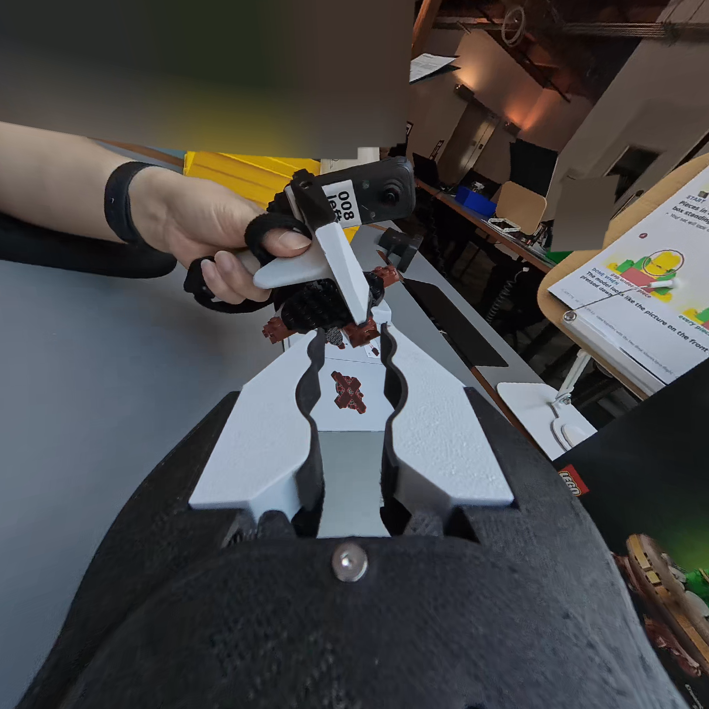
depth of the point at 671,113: 3.30m
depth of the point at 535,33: 4.38m
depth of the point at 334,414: 0.28m
